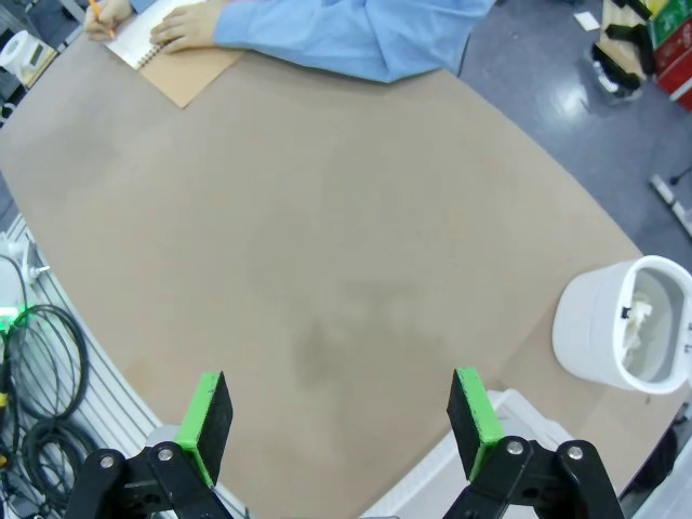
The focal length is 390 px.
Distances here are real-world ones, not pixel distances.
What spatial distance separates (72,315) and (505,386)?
2.382 ft

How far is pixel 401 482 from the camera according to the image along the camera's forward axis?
0.408m

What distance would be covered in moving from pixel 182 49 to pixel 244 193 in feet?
0.907

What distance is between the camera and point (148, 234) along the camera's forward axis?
47.2 cm

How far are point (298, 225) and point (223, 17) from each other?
1.077ft

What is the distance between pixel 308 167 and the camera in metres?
0.472

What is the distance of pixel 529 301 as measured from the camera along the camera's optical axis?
1.429ft

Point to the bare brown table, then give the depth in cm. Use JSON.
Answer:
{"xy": [325, 249], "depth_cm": 45.6}

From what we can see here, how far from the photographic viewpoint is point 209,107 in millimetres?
493

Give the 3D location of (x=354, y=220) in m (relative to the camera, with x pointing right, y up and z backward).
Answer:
(0.008, 0.058, -0.460)

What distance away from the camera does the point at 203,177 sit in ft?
1.569

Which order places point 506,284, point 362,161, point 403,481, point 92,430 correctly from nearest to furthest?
point 403,481 → point 506,284 → point 362,161 → point 92,430

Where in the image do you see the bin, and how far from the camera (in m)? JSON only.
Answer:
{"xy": [589, 336], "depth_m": 0.336}

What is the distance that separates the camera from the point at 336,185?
46.7cm

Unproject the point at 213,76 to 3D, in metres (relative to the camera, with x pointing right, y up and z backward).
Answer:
(-0.192, 0.278, -0.498)

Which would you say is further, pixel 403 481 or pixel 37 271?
pixel 37 271

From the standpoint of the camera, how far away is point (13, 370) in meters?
0.592

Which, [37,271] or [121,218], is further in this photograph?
[37,271]

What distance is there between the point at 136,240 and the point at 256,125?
0.723ft
